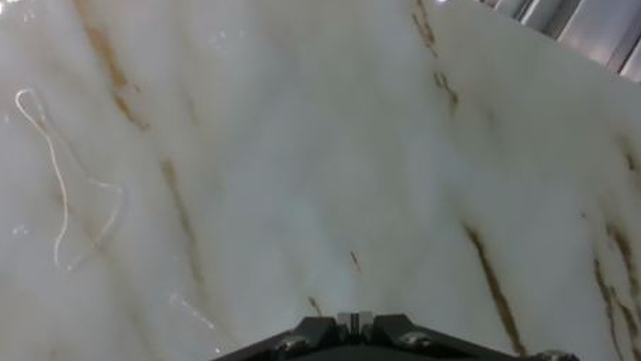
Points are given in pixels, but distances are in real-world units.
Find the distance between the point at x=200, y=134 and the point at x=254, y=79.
4cm
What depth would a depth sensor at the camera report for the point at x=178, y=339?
37cm
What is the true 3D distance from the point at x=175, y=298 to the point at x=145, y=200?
6cm
